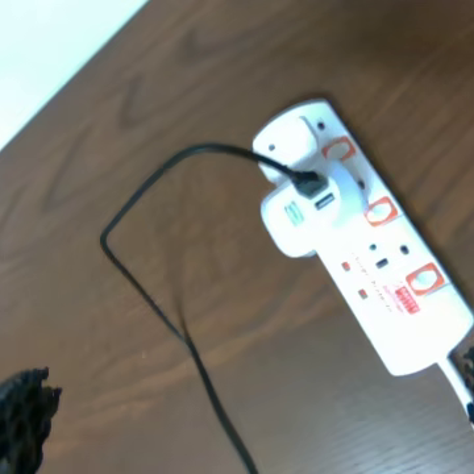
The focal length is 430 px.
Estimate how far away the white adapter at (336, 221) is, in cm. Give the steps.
Physical size: about 20.8 cm
Opposite edges: (267, 124), (436, 363)
Size in the image = sqrt((436 - 267)^2 + (363 - 124)^2) = 293 px
Depth = focal length * physical size / size in the image = 430 * 20.8 / 293 = 30.5 cm
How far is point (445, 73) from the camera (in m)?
0.304
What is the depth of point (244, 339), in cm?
36.0
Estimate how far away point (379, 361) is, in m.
0.312
